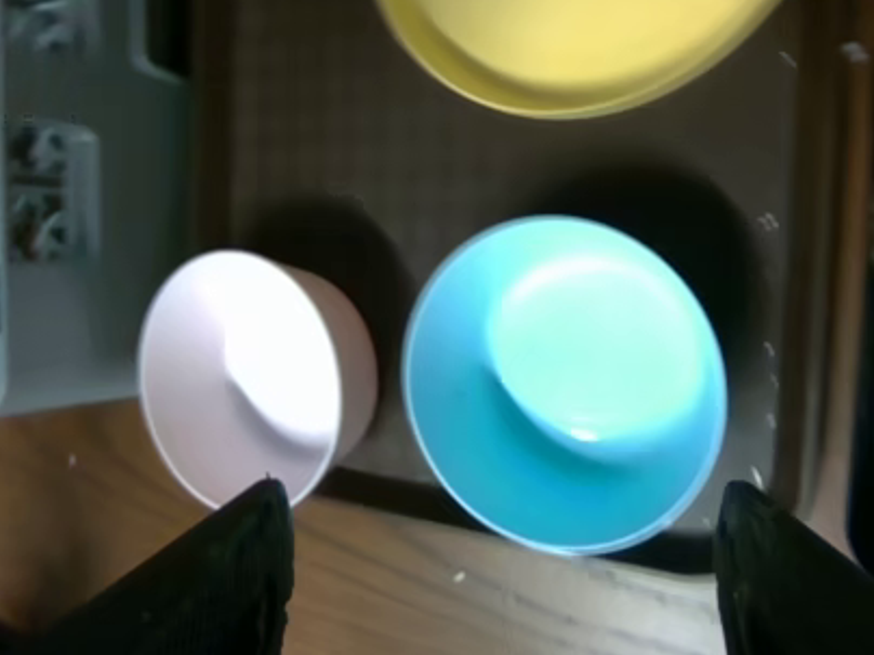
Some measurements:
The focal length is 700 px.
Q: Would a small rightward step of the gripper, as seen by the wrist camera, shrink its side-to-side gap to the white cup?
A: no
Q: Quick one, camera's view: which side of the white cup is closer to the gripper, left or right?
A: right
